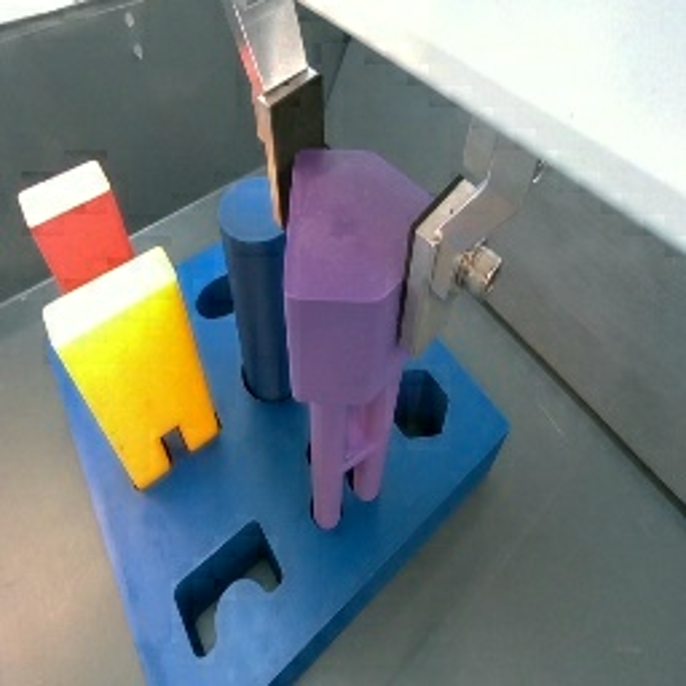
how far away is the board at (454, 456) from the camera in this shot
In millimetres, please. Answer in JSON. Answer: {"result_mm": 258}
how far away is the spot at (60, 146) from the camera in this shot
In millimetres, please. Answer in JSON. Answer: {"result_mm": 360}
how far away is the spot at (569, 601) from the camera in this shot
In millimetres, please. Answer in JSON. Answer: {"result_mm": 266}
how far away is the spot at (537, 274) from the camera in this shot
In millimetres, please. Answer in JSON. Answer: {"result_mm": 355}
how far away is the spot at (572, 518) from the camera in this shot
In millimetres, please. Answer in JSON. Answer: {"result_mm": 292}
